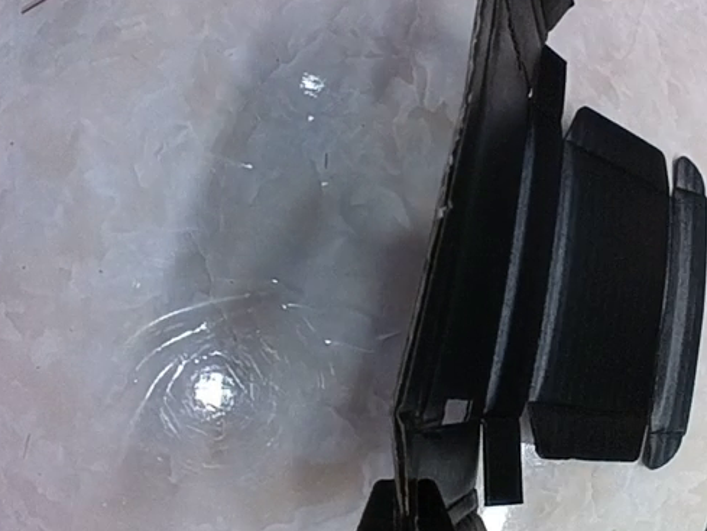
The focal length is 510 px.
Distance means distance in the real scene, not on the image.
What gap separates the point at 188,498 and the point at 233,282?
9.2 centimetres

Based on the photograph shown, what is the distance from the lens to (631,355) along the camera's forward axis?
0.203m

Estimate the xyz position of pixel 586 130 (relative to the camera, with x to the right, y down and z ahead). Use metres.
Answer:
(0.106, -0.062, 0.212)

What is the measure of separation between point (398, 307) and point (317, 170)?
0.219 ft

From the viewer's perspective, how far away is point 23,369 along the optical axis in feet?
0.626

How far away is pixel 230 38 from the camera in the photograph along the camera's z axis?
220mm

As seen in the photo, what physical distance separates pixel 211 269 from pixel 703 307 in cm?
23.6

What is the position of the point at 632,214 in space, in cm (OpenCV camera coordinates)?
(12.9, -2.3, 21.3)

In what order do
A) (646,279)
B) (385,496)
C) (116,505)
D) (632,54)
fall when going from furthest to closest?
(632,54)
(646,279)
(116,505)
(385,496)

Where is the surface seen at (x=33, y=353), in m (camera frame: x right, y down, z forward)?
(-0.140, 0.039, 0.192)

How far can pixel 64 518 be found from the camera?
0.183 meters

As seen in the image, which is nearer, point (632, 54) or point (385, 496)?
point (385, 496)

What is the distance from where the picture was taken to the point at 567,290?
199mm

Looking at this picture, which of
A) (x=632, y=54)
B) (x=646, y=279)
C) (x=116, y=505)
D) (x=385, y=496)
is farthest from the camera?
(x=632, y=54)

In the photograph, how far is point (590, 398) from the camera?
0.645 ft

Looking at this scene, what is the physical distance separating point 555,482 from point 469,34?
21.7cm

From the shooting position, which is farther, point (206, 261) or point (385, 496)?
point (206, 261)

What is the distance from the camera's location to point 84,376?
0.634ft

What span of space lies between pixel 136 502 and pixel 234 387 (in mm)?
69

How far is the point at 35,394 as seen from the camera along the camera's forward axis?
0.623 ft

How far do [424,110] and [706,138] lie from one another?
0.169 metres

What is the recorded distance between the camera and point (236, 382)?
0.652ft
